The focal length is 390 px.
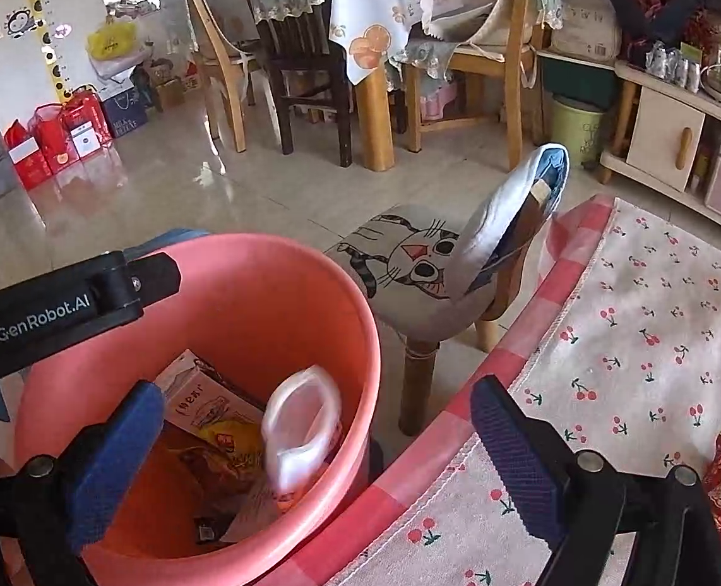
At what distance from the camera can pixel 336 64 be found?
43.80 inches

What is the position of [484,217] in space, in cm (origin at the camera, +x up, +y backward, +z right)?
(6.5, -32.7, 11.0)

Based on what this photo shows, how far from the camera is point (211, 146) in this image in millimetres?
1795

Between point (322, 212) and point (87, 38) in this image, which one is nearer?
point (322, 212)

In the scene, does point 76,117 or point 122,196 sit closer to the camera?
point 122,196

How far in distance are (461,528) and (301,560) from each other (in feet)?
0.250

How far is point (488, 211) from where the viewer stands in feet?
1.074

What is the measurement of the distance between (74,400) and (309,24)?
4.227ft

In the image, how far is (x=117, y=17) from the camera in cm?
199.1

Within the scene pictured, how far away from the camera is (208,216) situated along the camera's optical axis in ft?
4.291

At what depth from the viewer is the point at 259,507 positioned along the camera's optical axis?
25.6 centimetres

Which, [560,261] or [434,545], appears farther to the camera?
[560,261]

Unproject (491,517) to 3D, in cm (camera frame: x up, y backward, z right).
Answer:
(-10.8, -15.8, 6.5)

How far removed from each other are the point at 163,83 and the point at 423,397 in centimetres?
313.2

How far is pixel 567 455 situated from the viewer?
0.077 meters

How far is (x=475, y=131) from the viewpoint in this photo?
61.27 inches

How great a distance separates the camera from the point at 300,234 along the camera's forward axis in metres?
1.152

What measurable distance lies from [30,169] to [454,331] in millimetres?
2851

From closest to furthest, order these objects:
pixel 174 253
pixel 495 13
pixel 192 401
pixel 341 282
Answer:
pixel 341 282 → pixel 174 253 → pixel 192 401 → pixel 495 13

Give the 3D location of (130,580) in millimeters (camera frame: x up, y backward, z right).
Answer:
(-110, -96, -81)

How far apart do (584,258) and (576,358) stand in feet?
0.343

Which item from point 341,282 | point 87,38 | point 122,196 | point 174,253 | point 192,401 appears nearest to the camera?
point 341,282

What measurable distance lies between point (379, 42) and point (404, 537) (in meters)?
1.223
